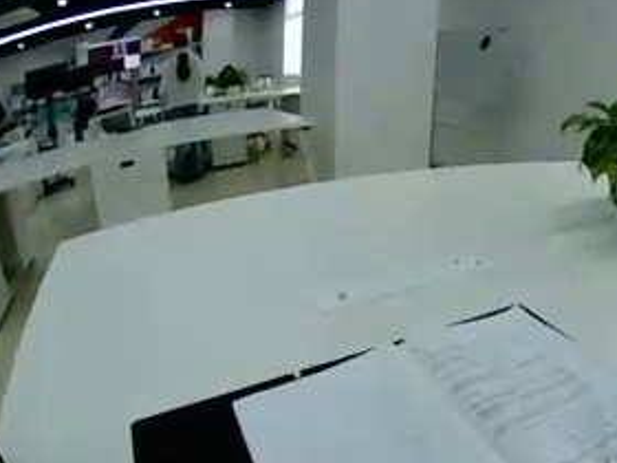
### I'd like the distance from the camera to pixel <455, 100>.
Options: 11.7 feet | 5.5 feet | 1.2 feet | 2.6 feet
11.7 feet

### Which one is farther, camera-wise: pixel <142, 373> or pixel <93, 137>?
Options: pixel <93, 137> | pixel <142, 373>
pixel <93, 137>

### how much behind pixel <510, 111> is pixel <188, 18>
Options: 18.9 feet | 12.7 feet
12.7 feet

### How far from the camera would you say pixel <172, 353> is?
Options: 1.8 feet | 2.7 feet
1.8 feet

